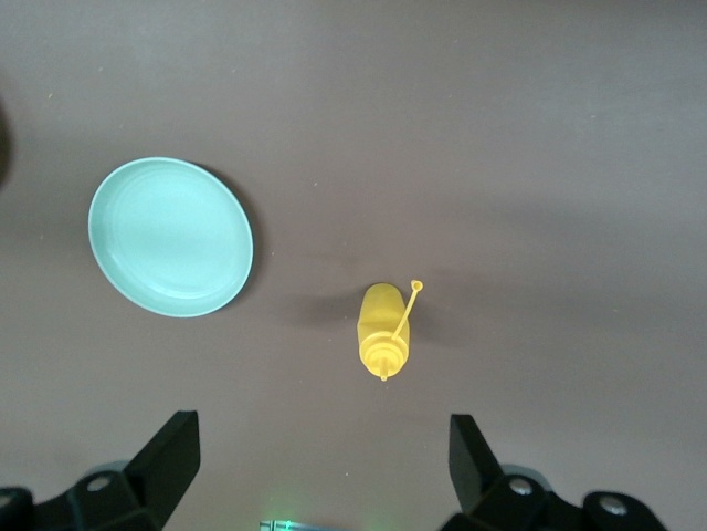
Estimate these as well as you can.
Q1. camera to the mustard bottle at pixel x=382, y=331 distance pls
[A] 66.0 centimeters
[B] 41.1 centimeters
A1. [B] 41.1 centimeters

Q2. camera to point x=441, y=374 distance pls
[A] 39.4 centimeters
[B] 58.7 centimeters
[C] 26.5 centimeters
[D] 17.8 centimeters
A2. [B] 58.7 centimeters

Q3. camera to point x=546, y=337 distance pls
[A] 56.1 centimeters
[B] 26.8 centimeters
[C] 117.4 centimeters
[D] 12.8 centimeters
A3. [A] 56.1 centimeters

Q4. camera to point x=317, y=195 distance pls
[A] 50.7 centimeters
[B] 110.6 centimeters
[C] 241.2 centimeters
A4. [A] 50.7 centimeters

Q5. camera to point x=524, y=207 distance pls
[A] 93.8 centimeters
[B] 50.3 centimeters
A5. [B] 50.3 centimeters

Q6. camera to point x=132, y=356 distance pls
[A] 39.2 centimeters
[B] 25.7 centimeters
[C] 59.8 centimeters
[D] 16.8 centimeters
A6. [C] 59.8 centimeters

